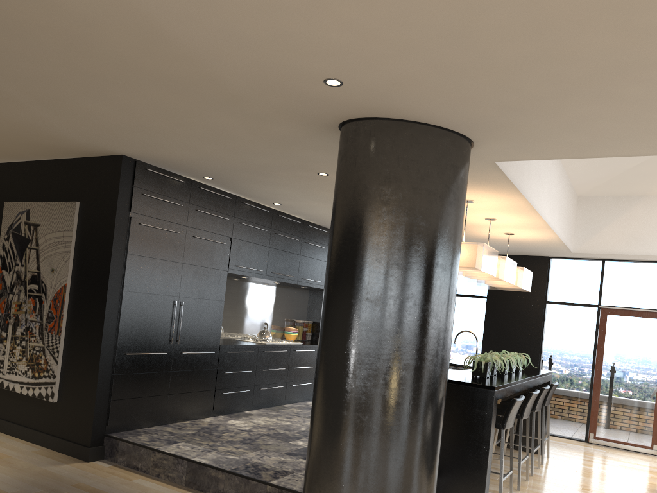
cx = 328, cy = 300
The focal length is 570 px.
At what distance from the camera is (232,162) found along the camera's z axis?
4929 mm

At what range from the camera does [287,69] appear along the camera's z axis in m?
2.87

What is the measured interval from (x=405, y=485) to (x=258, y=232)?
408 cm

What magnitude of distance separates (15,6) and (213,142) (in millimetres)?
1908

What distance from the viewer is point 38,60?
309 centimetres

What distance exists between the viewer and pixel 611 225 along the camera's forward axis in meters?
7.90

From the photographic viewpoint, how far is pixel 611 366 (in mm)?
8257

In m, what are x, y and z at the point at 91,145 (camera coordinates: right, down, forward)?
(-2.03, -1.33, 4.84)

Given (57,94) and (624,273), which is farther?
(624,273)

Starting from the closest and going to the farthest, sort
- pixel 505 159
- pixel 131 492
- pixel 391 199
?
1. pixel 391 199
2. pixel 505 159
3. pixel 131 492

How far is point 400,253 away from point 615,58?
4.87 ft

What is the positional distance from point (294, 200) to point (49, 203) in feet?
8.15

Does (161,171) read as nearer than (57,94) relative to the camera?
No

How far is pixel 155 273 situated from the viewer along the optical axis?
5449 mm

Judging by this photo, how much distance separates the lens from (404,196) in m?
3.42

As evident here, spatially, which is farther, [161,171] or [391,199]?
[161,171]

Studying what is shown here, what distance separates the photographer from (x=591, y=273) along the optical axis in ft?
28.1

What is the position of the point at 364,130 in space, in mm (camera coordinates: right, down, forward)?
(222, -1039, 3462)

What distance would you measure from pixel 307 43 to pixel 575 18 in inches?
44.0

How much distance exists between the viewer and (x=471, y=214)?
6.12 m

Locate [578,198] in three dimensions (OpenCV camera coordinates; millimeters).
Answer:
(3590, -1476, 8137)

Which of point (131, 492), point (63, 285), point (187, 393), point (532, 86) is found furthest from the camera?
point (187, 393)

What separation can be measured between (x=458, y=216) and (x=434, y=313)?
0.65 meters
